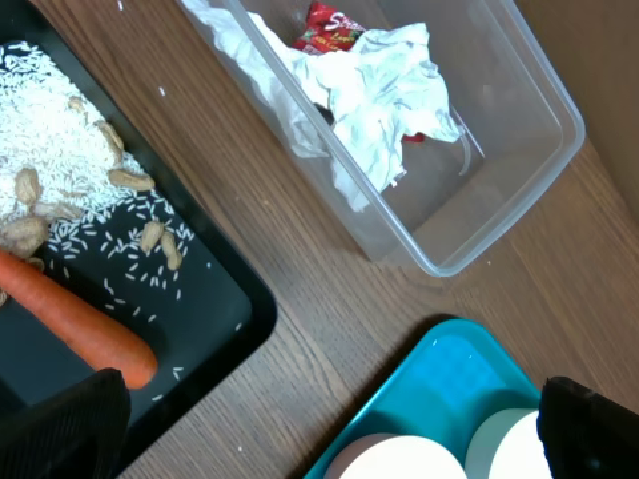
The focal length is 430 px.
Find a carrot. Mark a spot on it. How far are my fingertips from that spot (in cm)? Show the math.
Where the fingertips would meet: at (331, 394), depth ≈ 9.5 cm
Carrot: at (104, 343), depth ≈ 26.4 cm
Forward = object depth − fingertip depth = 26.4 − 9.5 = 16.9 cm
Right of the fingertips ≈ -14.1 cm
Down from the fingertips ≈ 2.9 cm
Distance = √(forward² + right² + down²) = √(16.9² + (-14.1)² + 2.9²) = 22.2 cm
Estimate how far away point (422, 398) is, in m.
0.372
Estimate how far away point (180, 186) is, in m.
0.303
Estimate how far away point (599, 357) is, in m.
0.453
